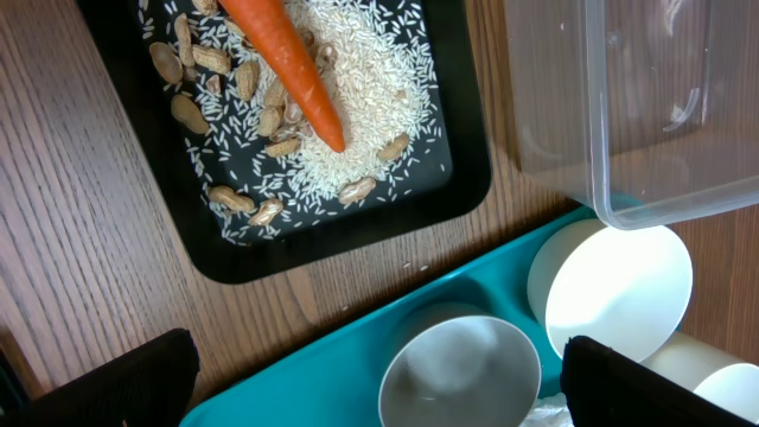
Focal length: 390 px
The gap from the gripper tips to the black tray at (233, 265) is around 7 inches.
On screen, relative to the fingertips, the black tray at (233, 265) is higher.
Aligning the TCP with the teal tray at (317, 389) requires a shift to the left.
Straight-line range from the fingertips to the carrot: 7 inches.
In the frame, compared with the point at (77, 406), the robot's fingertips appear higher.
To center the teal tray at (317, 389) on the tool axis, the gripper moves 2 inches to the left and 7 inches down.
